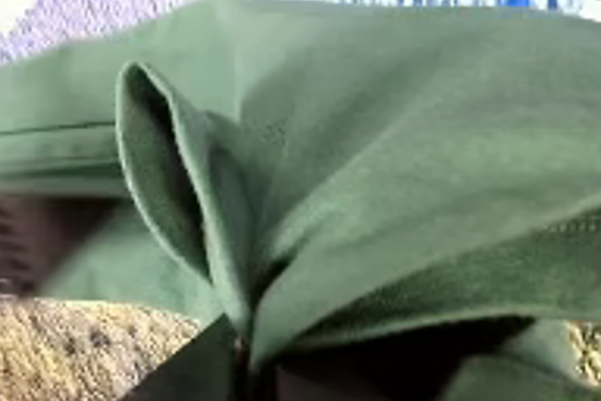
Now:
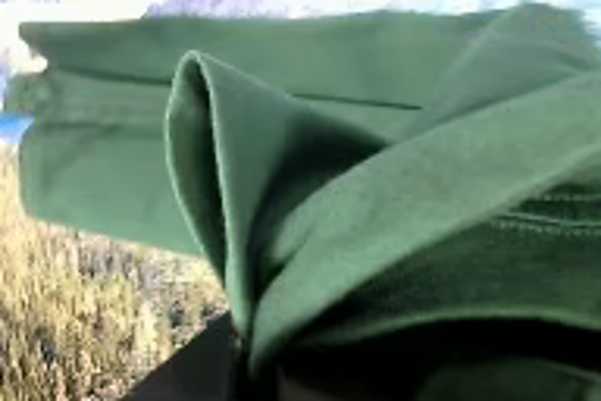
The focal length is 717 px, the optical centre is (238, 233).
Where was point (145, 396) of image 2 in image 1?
on the gripper
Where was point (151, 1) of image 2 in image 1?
out of view
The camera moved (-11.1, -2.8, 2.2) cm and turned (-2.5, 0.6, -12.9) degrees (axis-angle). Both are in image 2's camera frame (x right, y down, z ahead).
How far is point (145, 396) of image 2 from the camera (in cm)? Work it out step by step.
Same point in image 1: it moves with the camera, so can't triangulate
Depth by eye ≈ 14.1 cm
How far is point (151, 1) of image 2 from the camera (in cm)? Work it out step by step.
Same point in image 1: out of view, so can't triangulate
Depth by eye ≈ 52.2 cm
